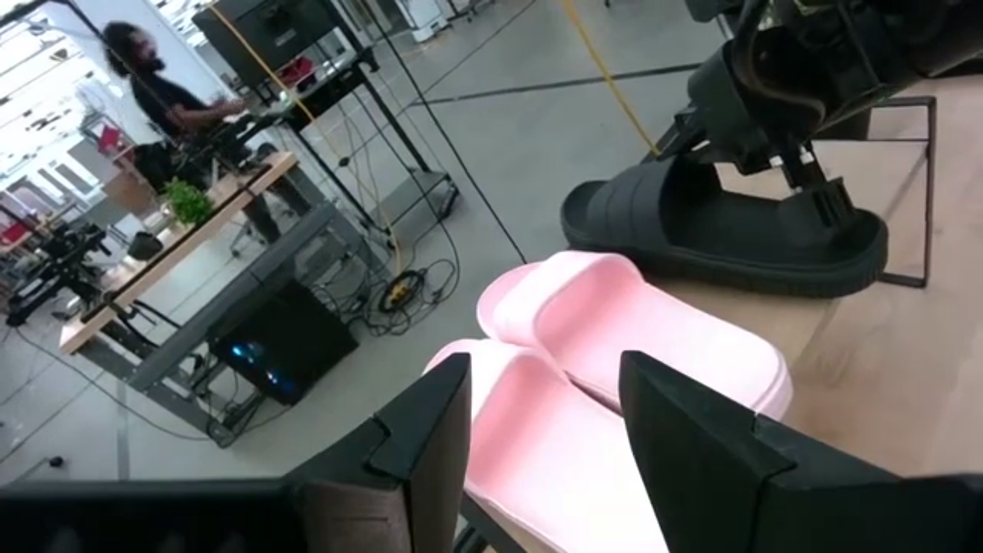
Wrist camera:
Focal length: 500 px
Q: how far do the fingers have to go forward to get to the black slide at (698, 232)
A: 9.8 inches
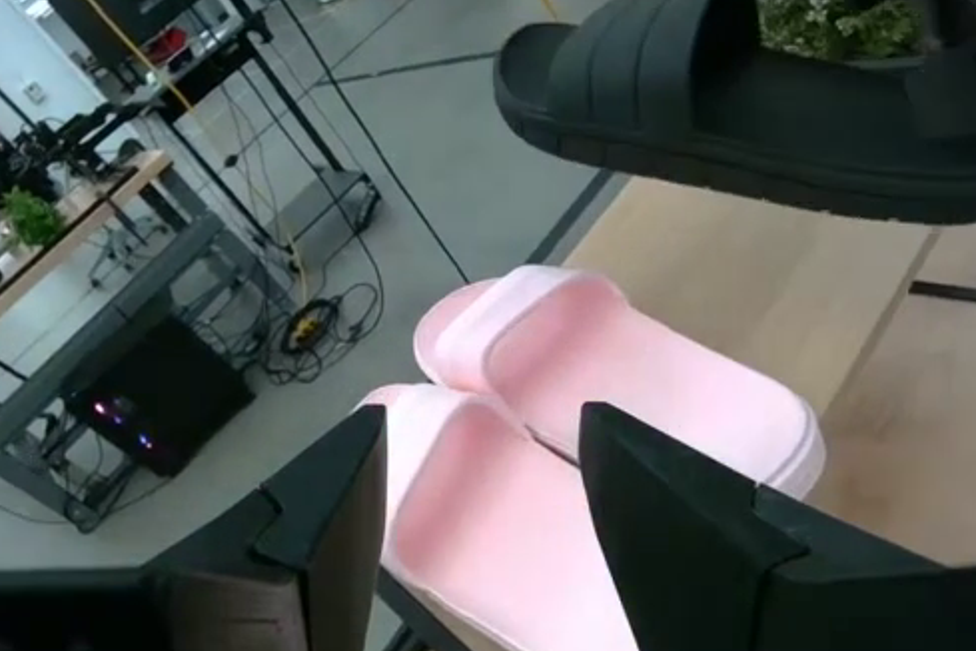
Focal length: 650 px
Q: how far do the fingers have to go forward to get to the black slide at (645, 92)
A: 7.8 inches
